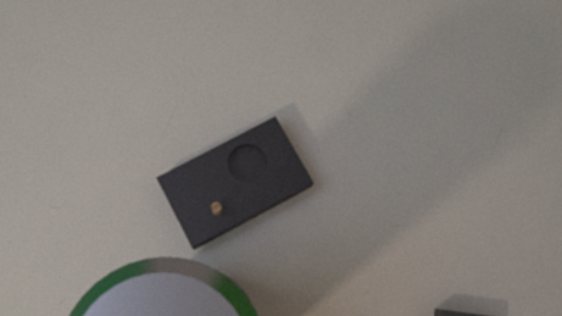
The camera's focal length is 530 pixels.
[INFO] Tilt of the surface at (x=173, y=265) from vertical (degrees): 45
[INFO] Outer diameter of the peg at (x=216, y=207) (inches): 0.2
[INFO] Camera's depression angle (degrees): 76
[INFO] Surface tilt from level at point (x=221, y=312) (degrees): 0
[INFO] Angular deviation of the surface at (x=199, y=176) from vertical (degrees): 90
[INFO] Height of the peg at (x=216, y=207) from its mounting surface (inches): 0.4
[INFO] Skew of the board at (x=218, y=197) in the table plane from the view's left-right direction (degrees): 29
